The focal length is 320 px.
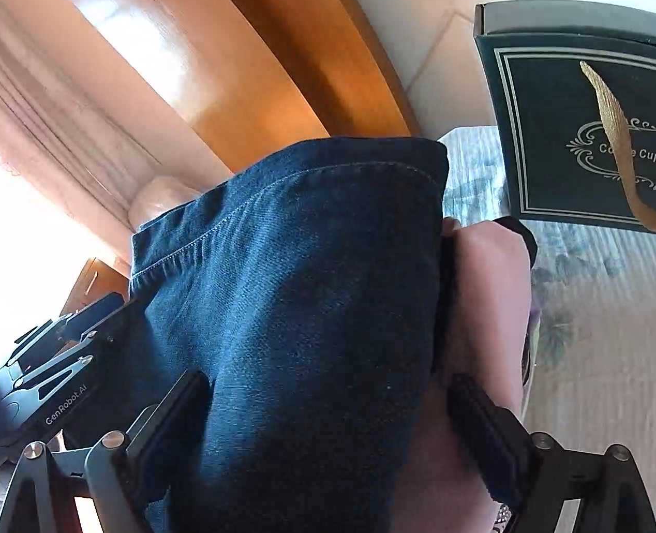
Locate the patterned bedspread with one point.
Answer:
(639, 348)

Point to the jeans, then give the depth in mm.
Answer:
[307, 296], 84 mm

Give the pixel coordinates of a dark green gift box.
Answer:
[628,141]

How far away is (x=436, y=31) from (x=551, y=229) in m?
0.443

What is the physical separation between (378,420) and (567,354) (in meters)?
0.159

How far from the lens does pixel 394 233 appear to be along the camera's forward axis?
0.285ft

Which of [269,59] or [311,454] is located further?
[269,59]

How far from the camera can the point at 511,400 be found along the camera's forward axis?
83 millimetres

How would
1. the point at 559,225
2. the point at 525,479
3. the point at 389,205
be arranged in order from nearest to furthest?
1. the point at 525,479
2. the point at 389,205
3. the point at 559,225

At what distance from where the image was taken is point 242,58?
460 millimetres

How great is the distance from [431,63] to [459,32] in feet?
0.294

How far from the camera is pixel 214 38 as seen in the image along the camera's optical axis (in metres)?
0.422

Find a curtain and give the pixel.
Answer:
[18,105]

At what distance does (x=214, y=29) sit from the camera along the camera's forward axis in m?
0.404

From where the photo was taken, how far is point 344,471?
64 millimetres

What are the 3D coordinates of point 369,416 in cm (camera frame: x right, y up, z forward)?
(1.0, -3.6, 7.1)

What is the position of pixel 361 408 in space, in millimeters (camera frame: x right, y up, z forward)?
(8, -33, 71)

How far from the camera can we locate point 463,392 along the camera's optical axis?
83 mm

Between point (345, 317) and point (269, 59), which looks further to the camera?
point (269, 59)

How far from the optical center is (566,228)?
205mm

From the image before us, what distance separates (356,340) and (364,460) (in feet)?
0.099

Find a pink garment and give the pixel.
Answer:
(483, 307)
